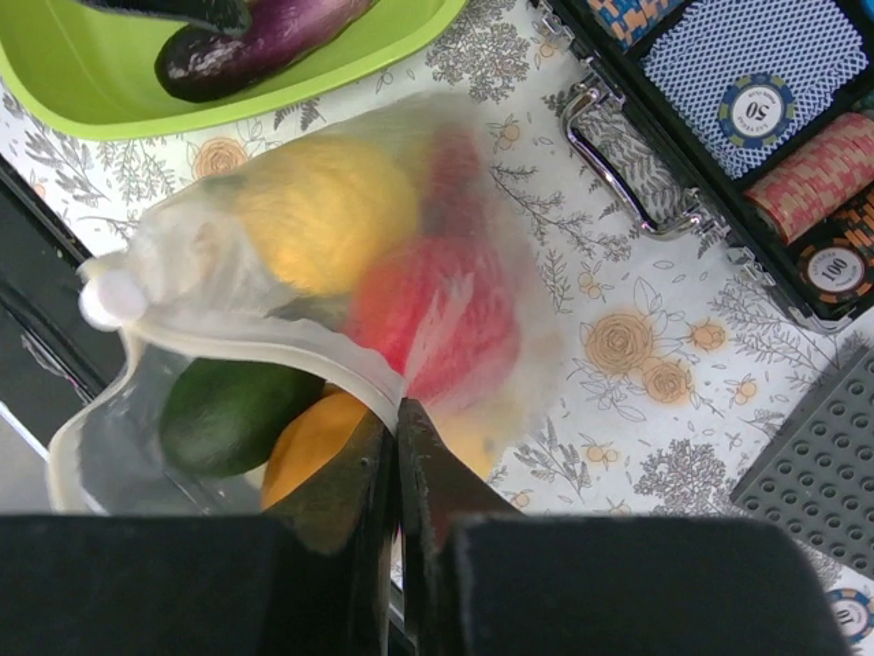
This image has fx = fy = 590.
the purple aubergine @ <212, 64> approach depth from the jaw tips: 26.4 centimetres
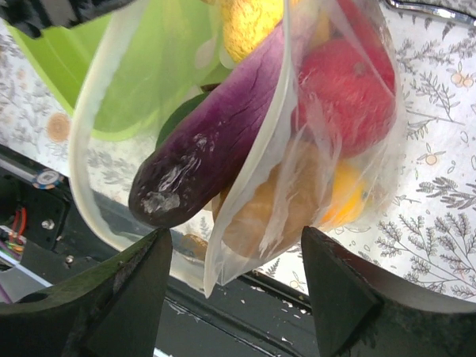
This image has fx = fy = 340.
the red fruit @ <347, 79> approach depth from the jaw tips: 7.6 centimetres
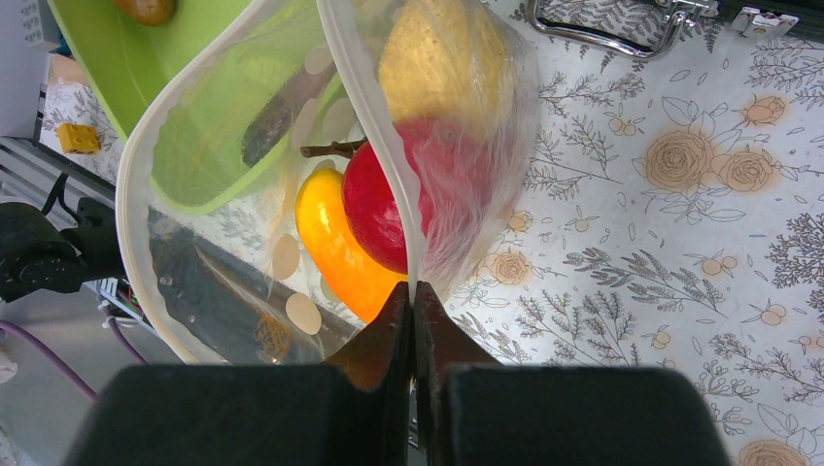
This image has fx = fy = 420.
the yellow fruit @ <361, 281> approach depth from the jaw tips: 5.7 centimetres
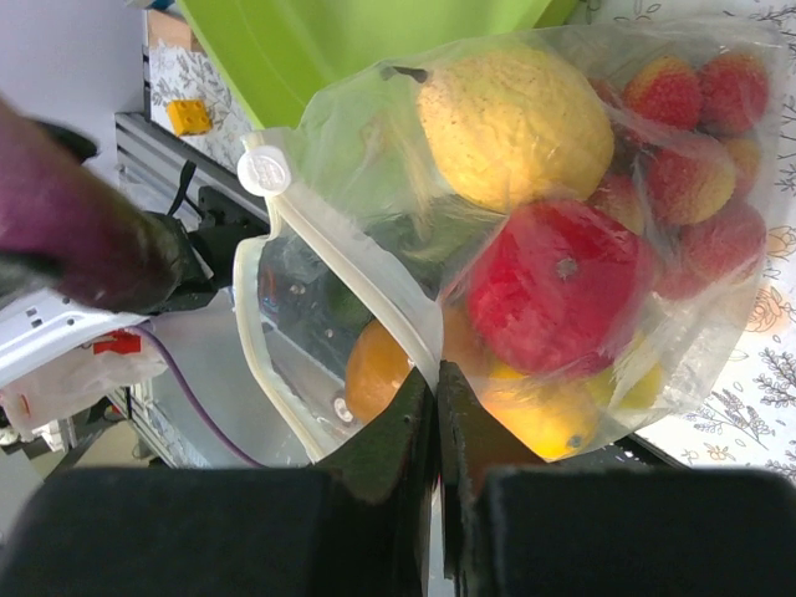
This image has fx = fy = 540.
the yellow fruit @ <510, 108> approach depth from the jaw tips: 9.4 centimetres
